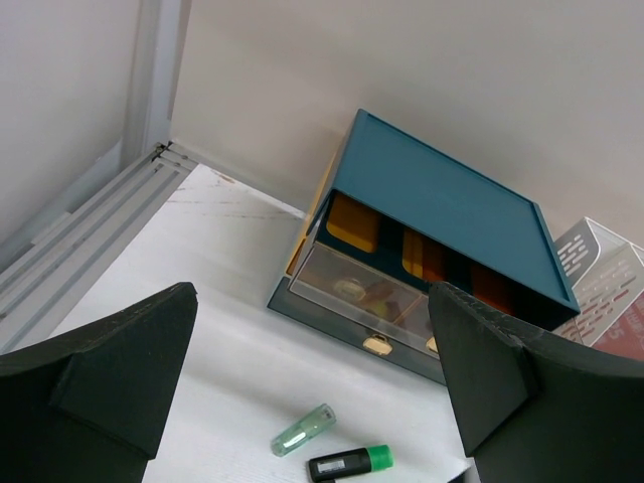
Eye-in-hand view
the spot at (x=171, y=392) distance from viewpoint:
0.129 m
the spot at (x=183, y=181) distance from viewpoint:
0.672 m
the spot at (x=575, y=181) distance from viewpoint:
0.647 m
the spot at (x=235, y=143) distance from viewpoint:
0.725 m
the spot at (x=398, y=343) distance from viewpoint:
0.554 m
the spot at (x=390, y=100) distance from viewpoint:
0.622 m
